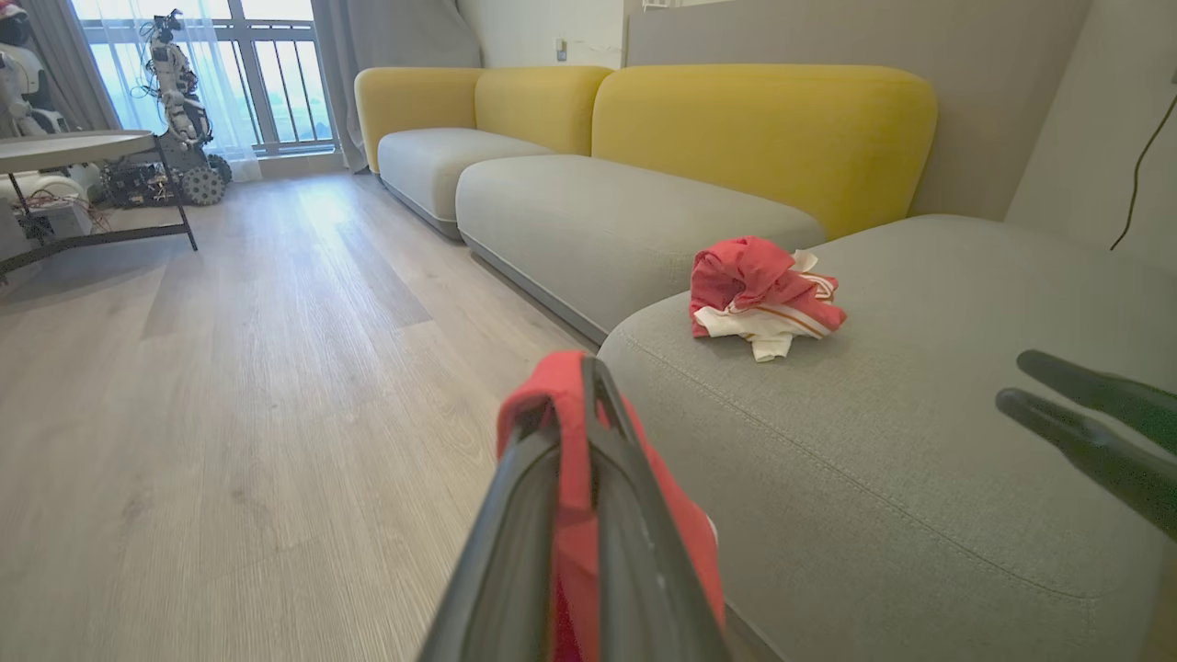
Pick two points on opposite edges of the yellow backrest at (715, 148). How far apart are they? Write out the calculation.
Physical span ≈ 115.1 cm
Opposite edges: (593, 146), (927, 154)
Apparent span = √((927 − 593)² + (154 − 146)²) = 334 px
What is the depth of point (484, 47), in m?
3.10
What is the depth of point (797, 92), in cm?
114.3
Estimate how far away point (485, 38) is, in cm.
305.0
